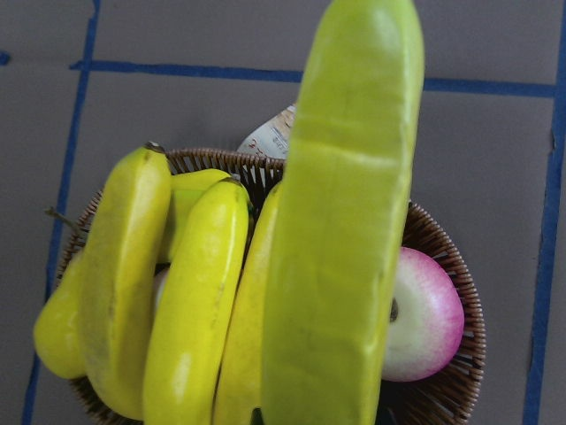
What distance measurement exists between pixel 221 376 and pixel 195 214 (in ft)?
0.310

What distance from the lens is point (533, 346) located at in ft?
0.956

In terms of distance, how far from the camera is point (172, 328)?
8.69 inches

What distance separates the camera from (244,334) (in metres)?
0.235

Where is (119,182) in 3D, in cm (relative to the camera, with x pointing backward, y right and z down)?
(-24.6, -9.9, -1.7)

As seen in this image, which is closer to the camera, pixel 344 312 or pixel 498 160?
pixel 344 312

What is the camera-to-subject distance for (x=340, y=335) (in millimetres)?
118

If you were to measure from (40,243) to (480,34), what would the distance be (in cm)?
41.7

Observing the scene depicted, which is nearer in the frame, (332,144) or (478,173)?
(332,144)

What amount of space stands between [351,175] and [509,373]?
259 millimetres

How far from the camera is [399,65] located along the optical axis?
0.116m

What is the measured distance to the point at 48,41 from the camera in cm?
39.4

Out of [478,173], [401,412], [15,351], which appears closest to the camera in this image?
[401,412]

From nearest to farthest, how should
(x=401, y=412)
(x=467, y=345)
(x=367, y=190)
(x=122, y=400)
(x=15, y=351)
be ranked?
(x=367, y=190) < (x=122, y=400) < (x=467, y=345) < (x=401, y=412) < (x=15, y=351)

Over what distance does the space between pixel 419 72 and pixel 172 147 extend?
0.277m

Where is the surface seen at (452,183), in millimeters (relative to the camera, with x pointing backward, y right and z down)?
(-311, 128, -21)

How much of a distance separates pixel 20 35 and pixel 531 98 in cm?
46.4

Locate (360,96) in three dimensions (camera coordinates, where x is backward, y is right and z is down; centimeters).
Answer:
(-11.8, 2.2, -3.3)

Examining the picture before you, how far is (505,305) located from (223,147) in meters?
0.252

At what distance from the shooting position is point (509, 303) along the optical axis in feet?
0.974

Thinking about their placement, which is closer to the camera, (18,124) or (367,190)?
(367,190)

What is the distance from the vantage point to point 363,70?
11.7 centimetres

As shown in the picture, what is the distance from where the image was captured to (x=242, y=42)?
355 millimetres
